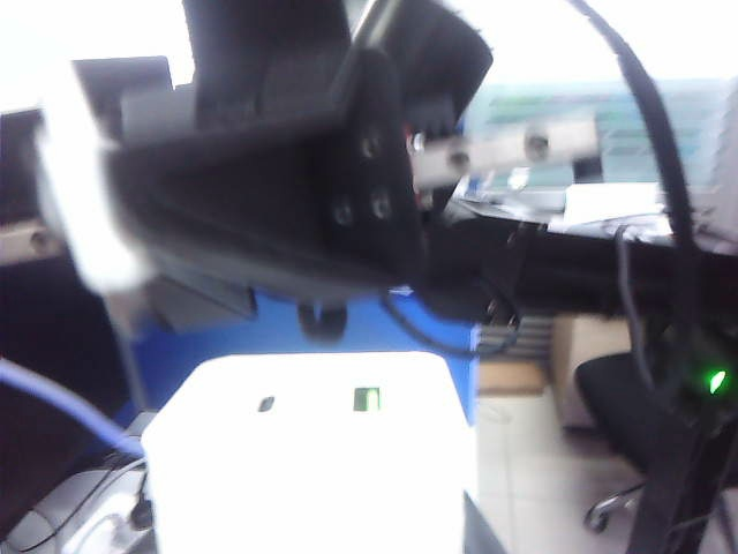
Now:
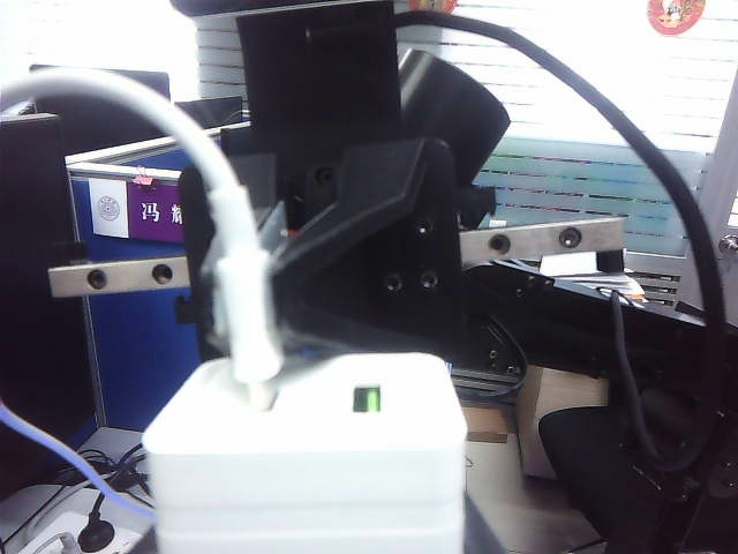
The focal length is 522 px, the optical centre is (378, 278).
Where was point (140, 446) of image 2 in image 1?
hidden
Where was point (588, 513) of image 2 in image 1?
[630, 457]
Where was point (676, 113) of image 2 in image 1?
[695, 39]
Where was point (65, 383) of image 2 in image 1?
[97, 371]
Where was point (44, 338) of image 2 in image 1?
[71, 328]
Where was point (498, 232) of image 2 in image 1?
moved
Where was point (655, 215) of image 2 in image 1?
[681, 149]
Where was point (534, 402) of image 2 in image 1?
[567, 353]
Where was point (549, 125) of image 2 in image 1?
[562, 66]
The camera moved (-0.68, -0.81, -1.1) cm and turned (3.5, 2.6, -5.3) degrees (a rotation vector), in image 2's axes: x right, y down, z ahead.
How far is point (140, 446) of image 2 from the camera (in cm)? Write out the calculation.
Match in image 1: hidden, so can't triangulate
Depth ≈ 85.8 cm
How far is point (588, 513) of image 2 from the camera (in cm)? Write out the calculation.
Match in image 1: (630, 457)
Lens distortion: small
Corrected for the turn = (630, 457) rotated by (-3.5, -2.6, 5.3) degrees = (588, 511)
Shift in y = 511 - 513 = -2 px, too small to triangulate
Depth ≈ 138.5 cm
